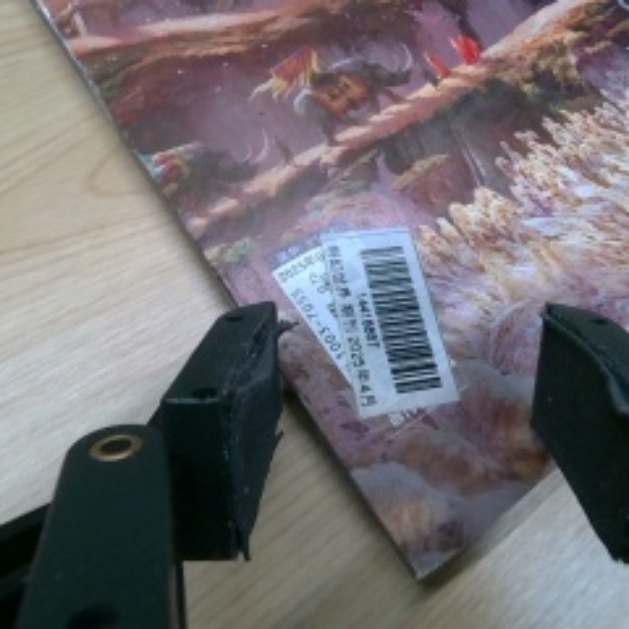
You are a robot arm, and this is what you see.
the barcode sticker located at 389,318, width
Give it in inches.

approximately 0.7 in

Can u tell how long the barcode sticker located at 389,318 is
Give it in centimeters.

approximately 3.4 cm

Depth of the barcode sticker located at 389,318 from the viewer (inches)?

approximately 3.9 in

